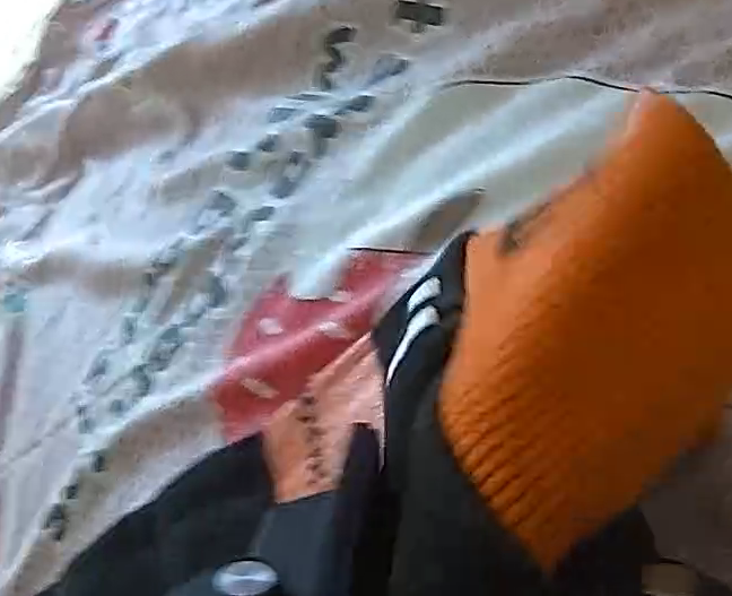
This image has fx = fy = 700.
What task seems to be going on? It looks like a gripper is handling clothing or fabric on a patterned cloth, though the blur makes the exact task unclear.
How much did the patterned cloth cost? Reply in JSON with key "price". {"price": "can't tell from the photo"}
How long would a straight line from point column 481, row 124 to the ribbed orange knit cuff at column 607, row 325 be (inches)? Approximately 4.2 in
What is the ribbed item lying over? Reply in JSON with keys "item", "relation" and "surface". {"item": "orange ribbed fabric item", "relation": "over", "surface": "patterned cloth"}
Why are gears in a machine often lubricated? Lubrication reduces friction and wear between the gear teeth and helps carry away heat.
